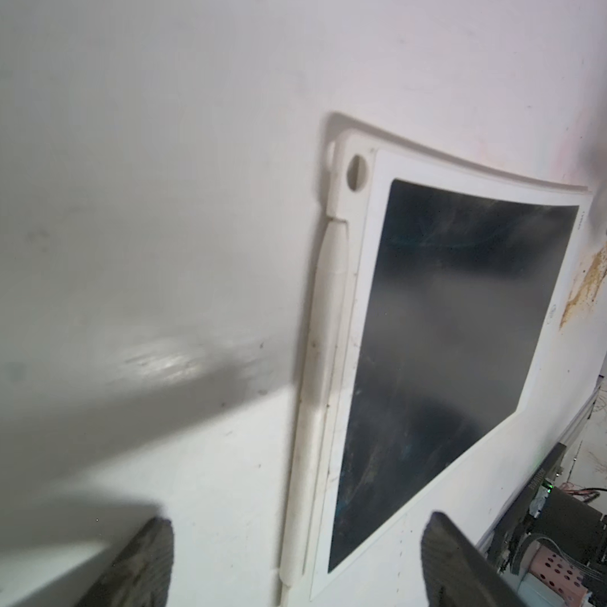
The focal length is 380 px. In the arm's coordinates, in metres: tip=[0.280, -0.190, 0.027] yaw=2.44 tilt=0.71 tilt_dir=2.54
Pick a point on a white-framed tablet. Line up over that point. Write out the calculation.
White-framed tablet: pixel (478, 248)
Going straight down, the gripper lands at: (248, 477)
Offset right in the picture ≈ 0.112 m
Offset up in the picture ≈ 0.045 m
Picture right, in the arm's axes = (cos(yaw), sin(yaw)) = (cos(2.44), sin(2.44)) = (-0.764, 0.645)
Picture up, in the arm's axes = (-sin(yaw), cos(yaw)) = (-0.645, -0.764)
Move = offset right × picture right + offset up × picture up = 0.112 × (-0.764, 0.645) + 0.045 × (-0.645, -0.764) = (-0.115, 0.038) m
Goal = tip + move = (0.280, -0.190) + (-0.115, 0.038) = (0.165, -0.152) m
Distance to move = √((-0.115)² + 0.038²) = 0.121 m
Lined up to begin with (within 0.02 m)? 0.121 ≥ 0.02, so no
